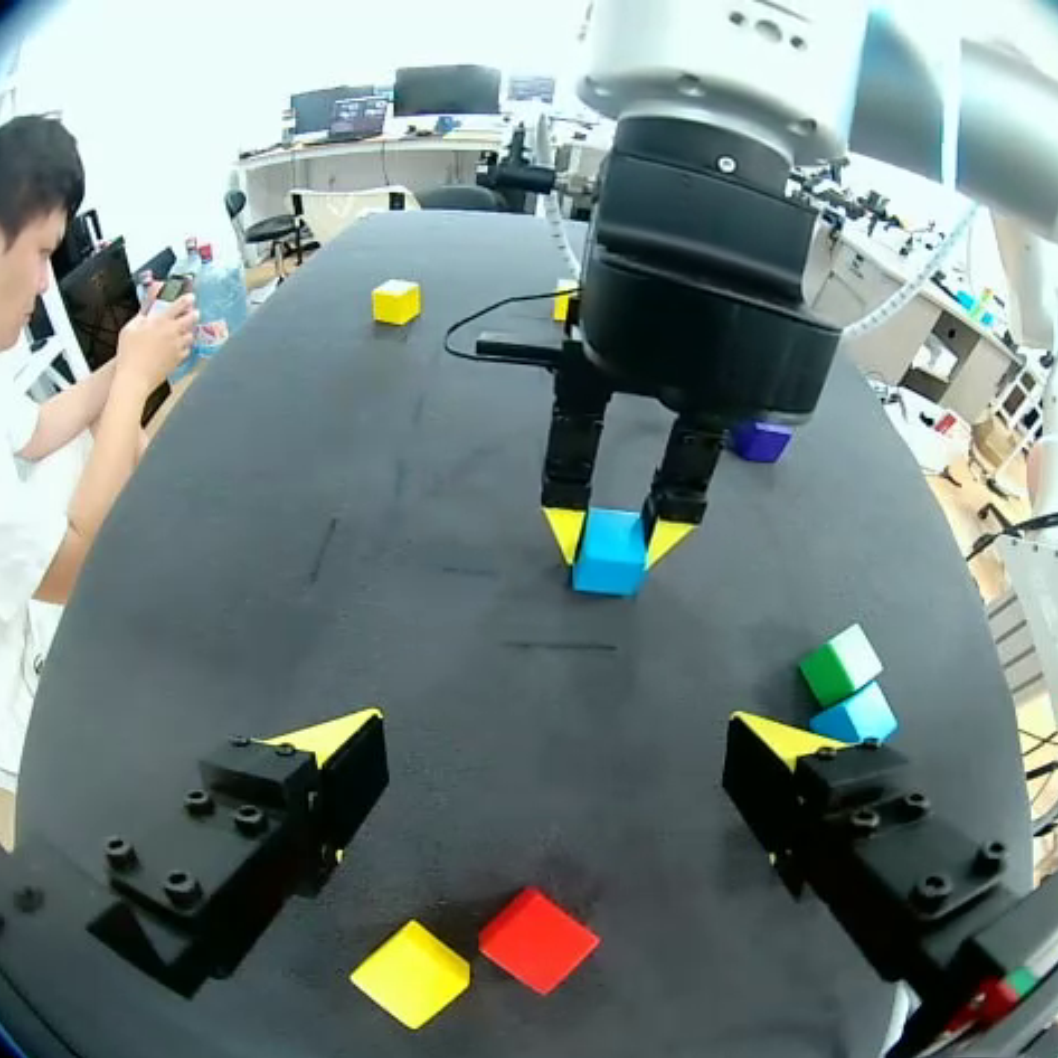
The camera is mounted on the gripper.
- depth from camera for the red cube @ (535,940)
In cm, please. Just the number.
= 12.0
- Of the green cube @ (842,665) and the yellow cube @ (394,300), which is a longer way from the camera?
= yellow cube
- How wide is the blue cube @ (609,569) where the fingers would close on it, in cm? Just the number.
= 3.1
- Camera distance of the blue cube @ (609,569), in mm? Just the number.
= 223
